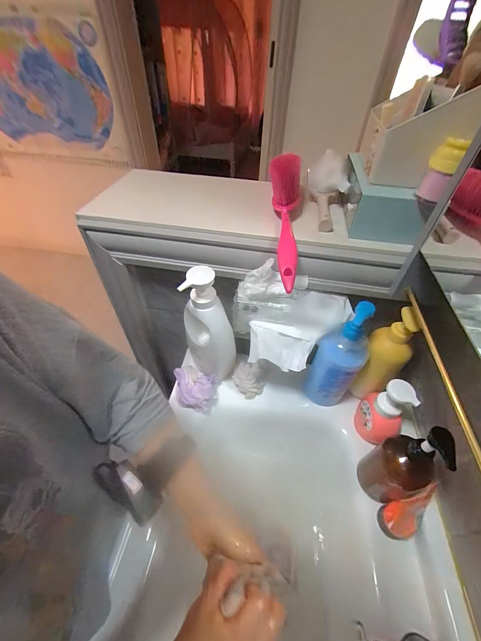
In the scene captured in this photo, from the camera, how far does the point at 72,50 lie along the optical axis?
1626mm

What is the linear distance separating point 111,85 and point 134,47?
298mm

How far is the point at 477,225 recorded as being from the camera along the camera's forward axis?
1.673ft

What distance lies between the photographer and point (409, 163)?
428 millimetres

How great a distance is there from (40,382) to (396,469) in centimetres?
48.7

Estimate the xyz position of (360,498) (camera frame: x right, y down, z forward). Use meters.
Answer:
(0.212, 0.316, 0.482)

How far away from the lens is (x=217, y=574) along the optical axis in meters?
0.288

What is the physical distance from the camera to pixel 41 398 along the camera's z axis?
0.262m

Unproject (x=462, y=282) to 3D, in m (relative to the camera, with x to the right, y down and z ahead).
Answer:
(0.393, -0.067, 0.479)

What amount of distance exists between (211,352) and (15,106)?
2.477 m

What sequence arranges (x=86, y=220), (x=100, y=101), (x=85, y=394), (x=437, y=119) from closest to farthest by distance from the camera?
(x=85, y=394) → (x=437, y=119) → (x=86, y=220) → (x=100, y=101)

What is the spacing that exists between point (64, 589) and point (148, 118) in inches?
101.56

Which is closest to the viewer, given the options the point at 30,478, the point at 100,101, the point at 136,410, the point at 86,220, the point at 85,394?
the point at 30,478

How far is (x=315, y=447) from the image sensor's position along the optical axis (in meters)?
0.550

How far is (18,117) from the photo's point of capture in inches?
72.95

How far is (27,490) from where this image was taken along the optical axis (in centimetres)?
23.2

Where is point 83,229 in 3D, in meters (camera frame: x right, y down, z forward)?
(-0.310, -0.181, 0.536)

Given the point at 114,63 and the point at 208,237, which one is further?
the point at 114,63

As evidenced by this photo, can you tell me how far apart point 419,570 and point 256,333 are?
0.443m

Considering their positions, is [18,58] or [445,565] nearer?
[445,565]

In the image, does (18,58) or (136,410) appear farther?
(18,58)

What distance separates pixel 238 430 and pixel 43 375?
41.9 cm

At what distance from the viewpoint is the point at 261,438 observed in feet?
1.889
